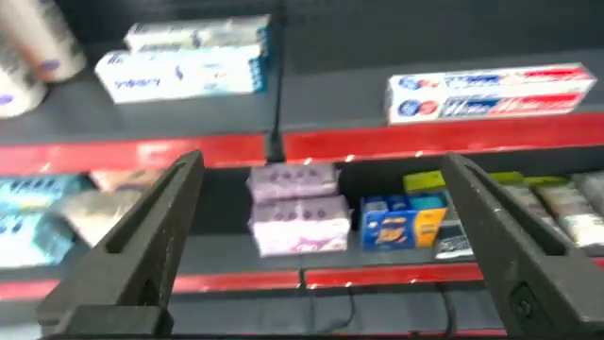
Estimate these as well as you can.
The nearer to the camera, of the point at (598, 157) and the point at (448, 56), is the point at (448, 56).
The depth of the point at (61, 44) is 498 mm.
The point at (170, 249) has a depth from the camera of 93 mm.
The point at (218, 280) lies at roughly 742 mm from the camera.
The distance from the camera to the point at (84, 229) is 734 mm.
The distance from the point at (598, 157) to the point at (84, 229) is 1325 mm.
The camera sees the point at (284, 212) at a depth of 691 mm.
